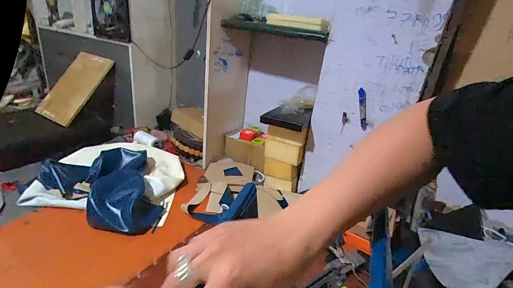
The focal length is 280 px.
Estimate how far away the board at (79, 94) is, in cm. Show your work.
Edge pixels: (99, 56), (50, 120)
Real span ≈ 39.1 cm
Apparent span = √((99 − 50)² + (120 − 56)²) = 81 px
Distance from the camera = focal length × real span ÷ apparent span = 280 × 39.1 ÷ 81 = 135.2 cm
